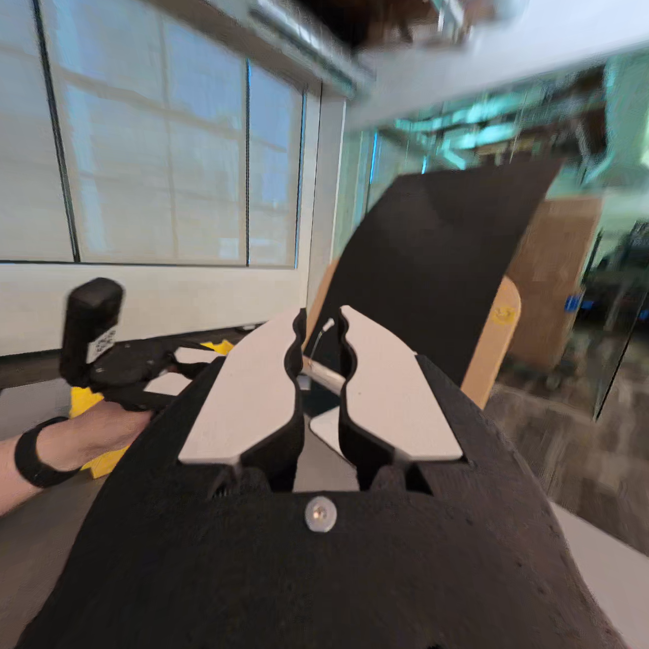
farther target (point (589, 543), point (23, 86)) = point (23, 86)
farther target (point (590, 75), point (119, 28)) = point (590, 75)
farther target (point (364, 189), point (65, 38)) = point (364, 189)
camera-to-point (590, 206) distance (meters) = 2.16
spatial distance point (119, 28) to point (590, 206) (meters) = 3.95
